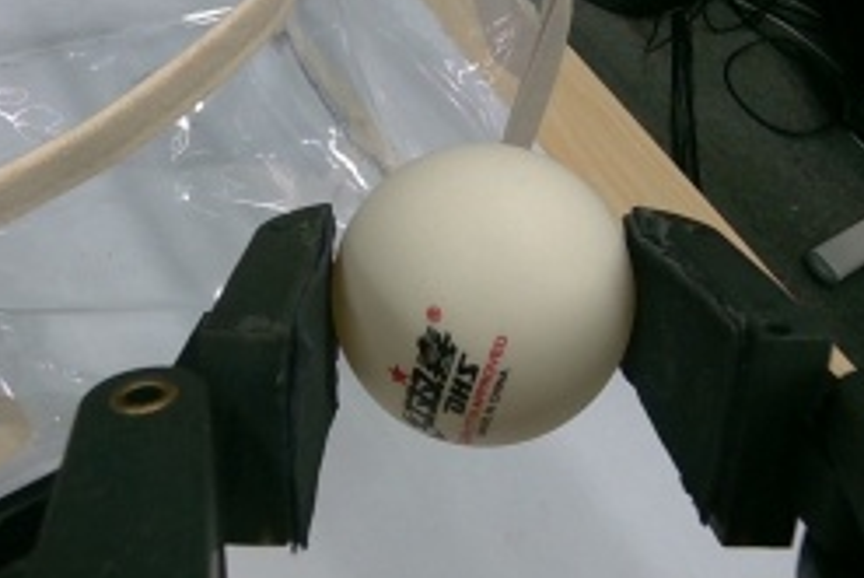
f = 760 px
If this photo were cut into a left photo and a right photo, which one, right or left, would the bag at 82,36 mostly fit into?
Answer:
left
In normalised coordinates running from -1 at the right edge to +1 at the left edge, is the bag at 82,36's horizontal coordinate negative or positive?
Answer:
positive
